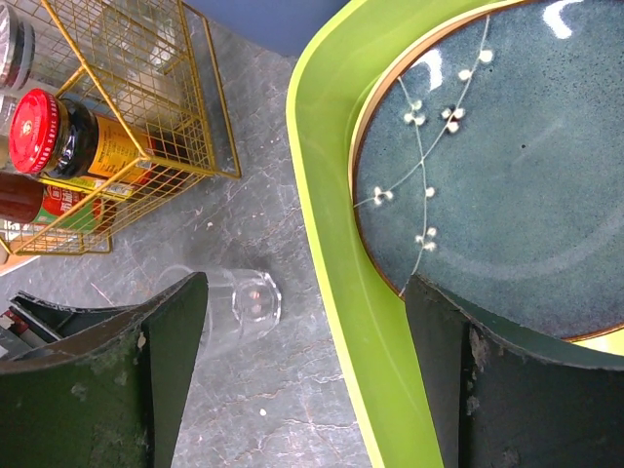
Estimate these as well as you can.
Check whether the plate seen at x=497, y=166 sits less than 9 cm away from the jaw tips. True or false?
False.
